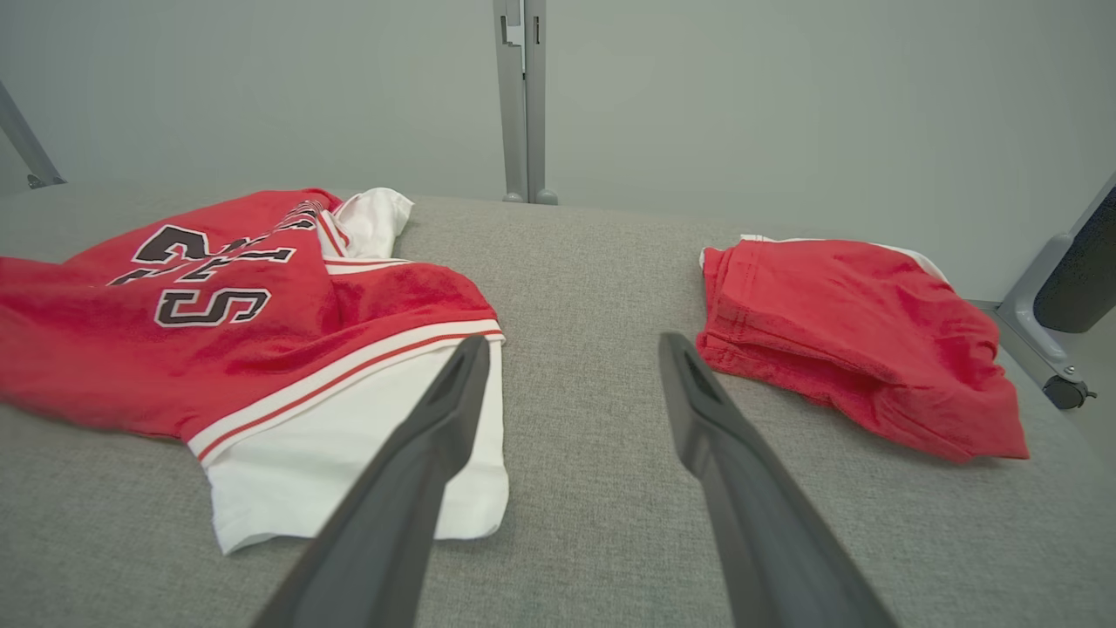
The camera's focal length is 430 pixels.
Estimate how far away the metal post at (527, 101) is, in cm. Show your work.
Real span ≈ 7.0 cm
Opposite edges: (499, 103), (545, 100)
Span in pixels = √((545 − 499)² + (103 − 100)²) = 46 px
Distance = focal length × real span ÷ span in pixels = 430 × 7.0 ÷ 46 = 65.4 cm
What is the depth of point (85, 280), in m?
0.265
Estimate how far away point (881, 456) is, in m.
0.210
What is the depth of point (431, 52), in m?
0.626
